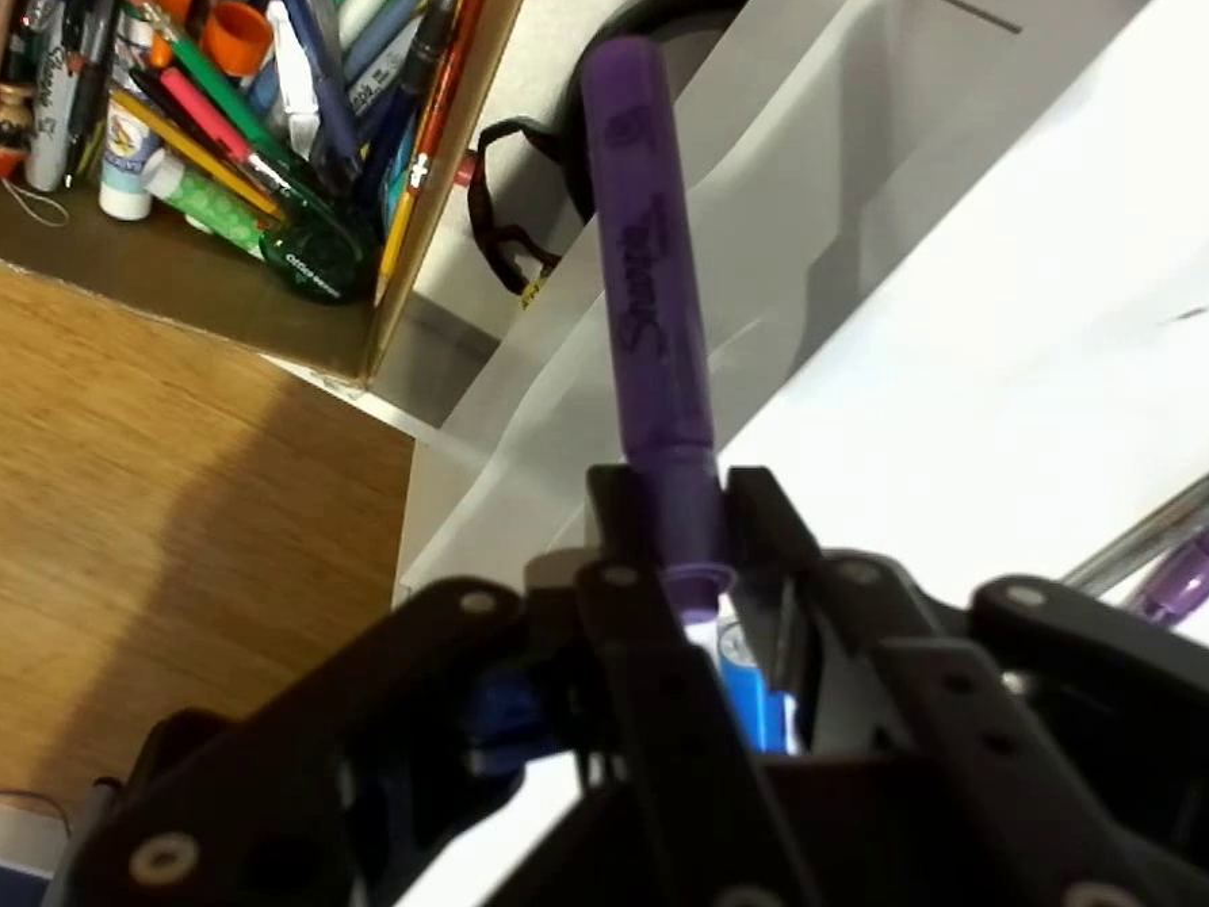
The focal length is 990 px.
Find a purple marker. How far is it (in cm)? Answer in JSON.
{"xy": [650, 299], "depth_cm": 17.3}
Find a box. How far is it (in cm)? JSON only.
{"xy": [150, 266], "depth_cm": 45.2}
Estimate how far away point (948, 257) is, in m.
0.219
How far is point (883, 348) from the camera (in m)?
0.231
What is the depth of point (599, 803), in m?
0.091
